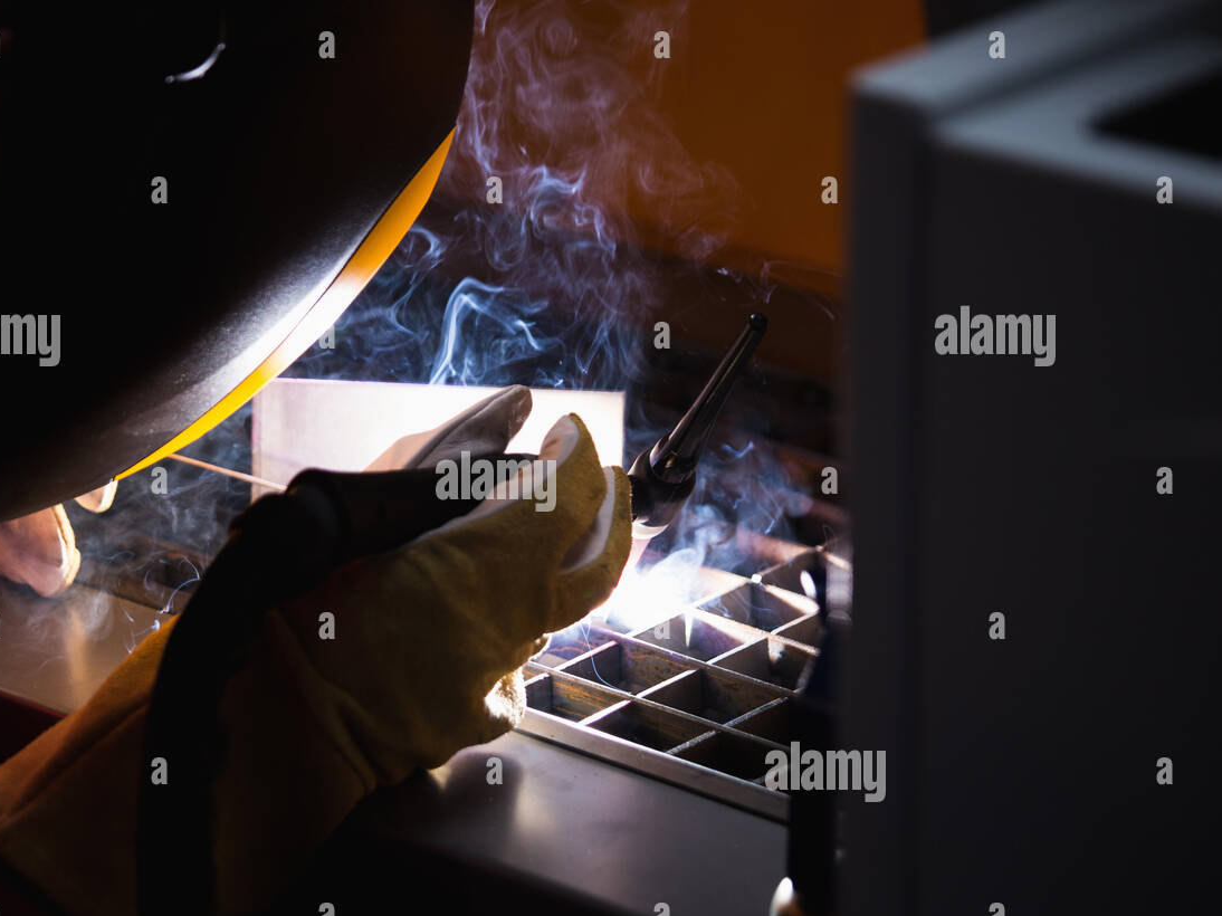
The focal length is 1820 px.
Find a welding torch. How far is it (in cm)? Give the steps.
Location: (688, 440)
Endpoints: (632, 536), (761, 313)
Apparent span = sqrt((761 - 632)^2 + (536 - 313)^2) = 258 px
True span: about 14.2 cm
Distance = focal length * true span / apparent span = 1820 * 14.2 / 258 = 100.2 cm
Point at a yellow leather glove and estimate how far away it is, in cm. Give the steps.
Location: (325, 692)
Endpoints: (29, 878), (627, 494)
Apparent span = sqrt((627 - 29)^2 + (878 - 494)^2) = 711 px
True span: about 33.9 cm
Distance = focal length * true span / apparent span = 1820 * 33.9 / 711 = 86.8 cm
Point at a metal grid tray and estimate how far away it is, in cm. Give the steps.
Location: (690, 681)
Endpoints: (531, 734), (850, 565)
Apparent span = sqrt((850 - 531)^2 + (734 - 565)^2) = 361 px
True span: about 20.9 cm
Distance = focal length * true span / apparent span = 1820 * 20.9 / 361 = 105.4 cm
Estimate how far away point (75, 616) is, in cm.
109.9
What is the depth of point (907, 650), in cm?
61.6
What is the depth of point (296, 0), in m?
0.902
